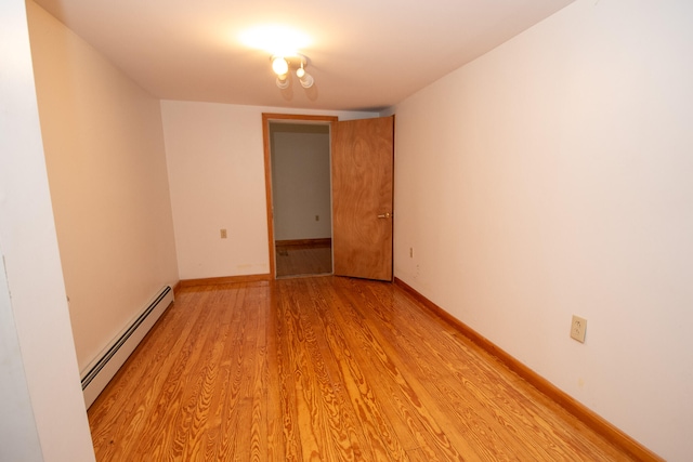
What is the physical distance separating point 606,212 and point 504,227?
629 mm

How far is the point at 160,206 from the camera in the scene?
122 inches

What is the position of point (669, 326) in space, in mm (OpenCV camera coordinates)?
(1248, 368, 1189)

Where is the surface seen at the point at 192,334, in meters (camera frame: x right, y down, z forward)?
(-1.24, 0.84, 2.48)

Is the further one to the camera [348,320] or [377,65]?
[348,320]

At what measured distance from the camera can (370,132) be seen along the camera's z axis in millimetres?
3570

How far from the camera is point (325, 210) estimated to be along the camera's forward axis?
604 cm

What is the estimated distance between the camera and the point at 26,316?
0.70 meters

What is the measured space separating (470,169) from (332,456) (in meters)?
1.98

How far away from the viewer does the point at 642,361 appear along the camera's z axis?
1288mm

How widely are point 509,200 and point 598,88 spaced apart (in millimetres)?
723

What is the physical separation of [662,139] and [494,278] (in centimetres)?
117

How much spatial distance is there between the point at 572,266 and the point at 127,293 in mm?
2864

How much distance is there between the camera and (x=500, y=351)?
2.08 metres

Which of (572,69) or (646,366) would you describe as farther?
(572,69)

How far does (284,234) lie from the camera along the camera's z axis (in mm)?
5938

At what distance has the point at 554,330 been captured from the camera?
1690 mm

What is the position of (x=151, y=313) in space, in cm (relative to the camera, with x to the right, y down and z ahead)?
(-161, 68, 253)

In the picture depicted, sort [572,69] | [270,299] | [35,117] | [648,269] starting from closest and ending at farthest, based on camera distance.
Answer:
[35,117] → [648,269] → [572,69] → [270,299]

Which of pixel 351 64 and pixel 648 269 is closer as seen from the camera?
pixel 648 269

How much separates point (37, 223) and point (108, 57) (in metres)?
2.01

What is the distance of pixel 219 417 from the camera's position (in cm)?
159

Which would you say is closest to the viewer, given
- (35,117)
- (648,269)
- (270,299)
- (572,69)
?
(35,117)
